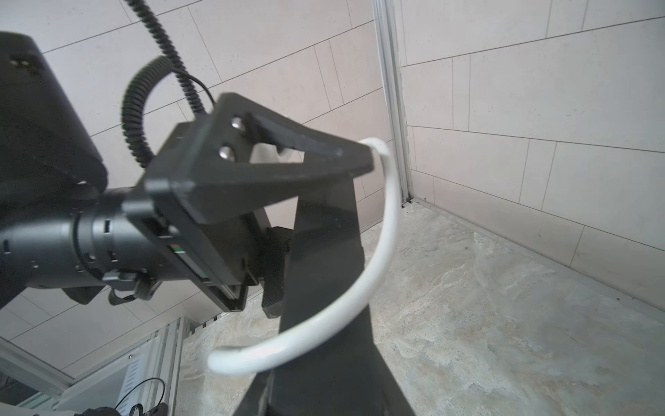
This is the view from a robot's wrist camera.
Checking the point at (583, 316) against the point at (65, 387), the one with less depth is the point at (583, 316).
The segment joining the point at (65, 387) and the point at (537, 304) has a length of 1019 millimetres.
When the point at (537, 304) and the point at (123, 318) are compared by camera distance, the farther is the point at (123, 318).
In this image, the depth of the point at (333, 364) is roughly 71 millimetres.
In this image, the depth of the point at (91, 366) is roughly 587 millimetres.
